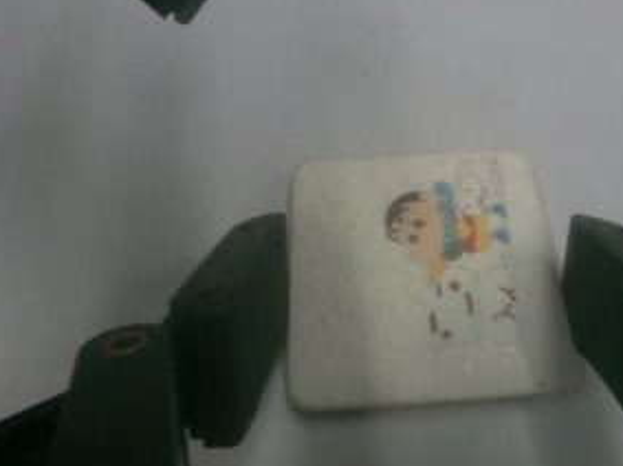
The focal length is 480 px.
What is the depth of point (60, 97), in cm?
14.1
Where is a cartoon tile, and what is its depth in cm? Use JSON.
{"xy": [430, 324], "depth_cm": 10.7}
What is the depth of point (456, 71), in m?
0.147
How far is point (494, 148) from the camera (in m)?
0.134
